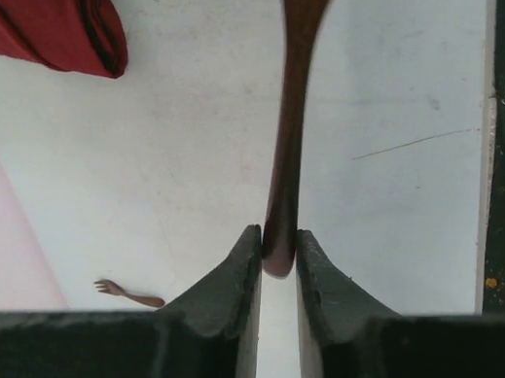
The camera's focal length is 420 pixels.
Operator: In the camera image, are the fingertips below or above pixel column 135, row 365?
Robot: above
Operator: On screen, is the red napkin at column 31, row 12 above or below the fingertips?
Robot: above
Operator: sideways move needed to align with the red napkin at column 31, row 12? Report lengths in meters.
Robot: left by 0.214
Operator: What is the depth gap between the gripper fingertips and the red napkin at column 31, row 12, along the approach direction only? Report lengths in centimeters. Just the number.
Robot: 25.7
